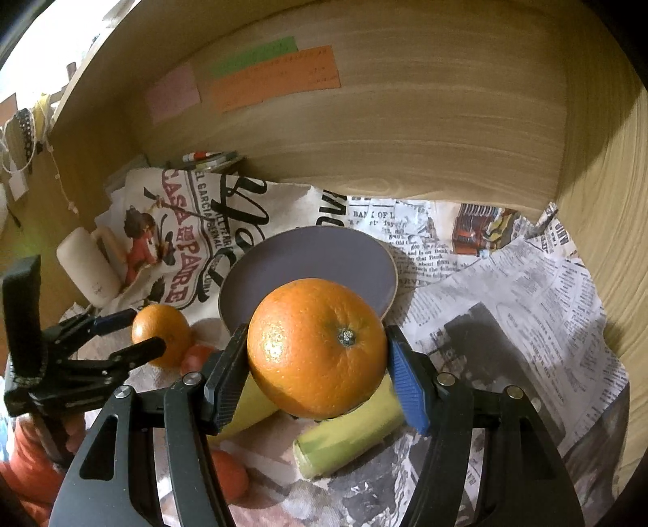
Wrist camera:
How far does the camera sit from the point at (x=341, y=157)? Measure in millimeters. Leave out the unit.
330
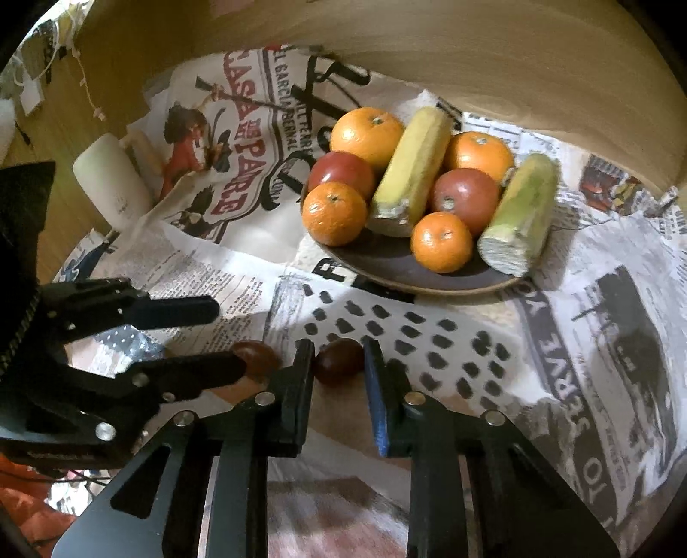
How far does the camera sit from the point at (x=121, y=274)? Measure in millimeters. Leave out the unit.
198
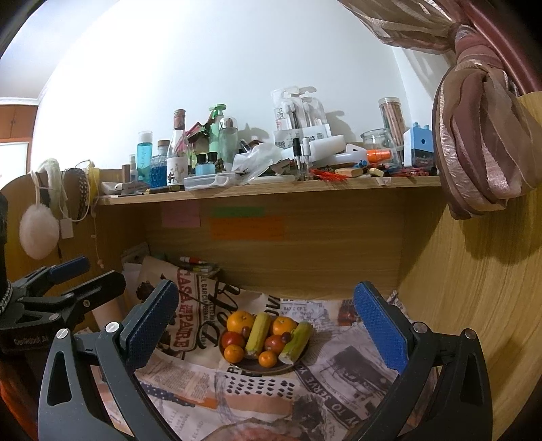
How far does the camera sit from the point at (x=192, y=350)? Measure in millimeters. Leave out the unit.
379
